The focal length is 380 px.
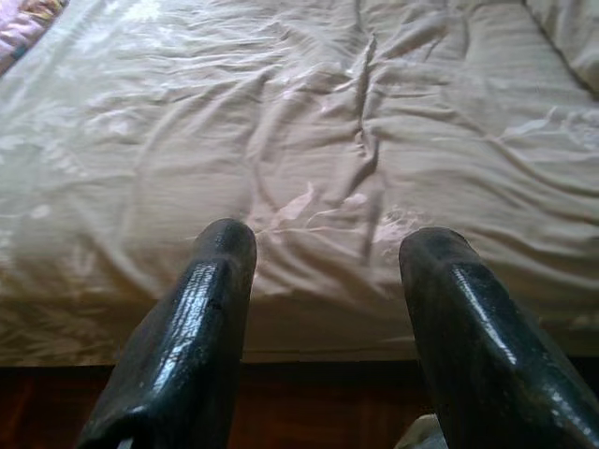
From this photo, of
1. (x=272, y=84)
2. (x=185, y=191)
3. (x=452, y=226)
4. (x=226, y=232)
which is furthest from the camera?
(x=272, y=84)

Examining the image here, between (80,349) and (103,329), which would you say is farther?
(80,349)

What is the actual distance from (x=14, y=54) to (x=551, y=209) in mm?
832

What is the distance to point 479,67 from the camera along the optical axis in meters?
0.49

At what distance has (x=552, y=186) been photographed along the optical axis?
368 millimetres

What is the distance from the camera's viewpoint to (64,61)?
2.017 feet

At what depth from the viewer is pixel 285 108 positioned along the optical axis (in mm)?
481

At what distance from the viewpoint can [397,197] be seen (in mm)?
391

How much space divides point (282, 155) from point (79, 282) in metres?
0.27

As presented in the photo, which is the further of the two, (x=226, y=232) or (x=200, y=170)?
(x=200, y=170)

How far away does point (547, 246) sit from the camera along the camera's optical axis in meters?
0.34

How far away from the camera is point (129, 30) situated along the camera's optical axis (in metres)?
0.65

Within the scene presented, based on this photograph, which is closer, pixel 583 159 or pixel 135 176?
pixel 583 159

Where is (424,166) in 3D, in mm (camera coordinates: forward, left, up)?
(407, -134, 63)

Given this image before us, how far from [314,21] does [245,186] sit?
0.34 meters

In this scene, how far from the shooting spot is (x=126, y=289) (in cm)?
40.1

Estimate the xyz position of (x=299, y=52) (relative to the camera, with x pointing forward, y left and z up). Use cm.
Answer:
(54.6, 0.3, 25.1)

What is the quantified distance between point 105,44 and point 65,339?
1.573ft

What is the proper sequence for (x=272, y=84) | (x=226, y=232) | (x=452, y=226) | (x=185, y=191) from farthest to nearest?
1. (x=272, y=84)
2. (x=185, y=191)
3. (x=452, y=226)
4. (x=226, y=232)

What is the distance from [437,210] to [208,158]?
27.1 centimetres

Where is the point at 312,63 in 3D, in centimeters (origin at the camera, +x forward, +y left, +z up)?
(52.6, -1.5, 22.7)

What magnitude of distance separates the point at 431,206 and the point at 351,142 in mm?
124

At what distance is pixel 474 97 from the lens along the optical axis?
1.488ft
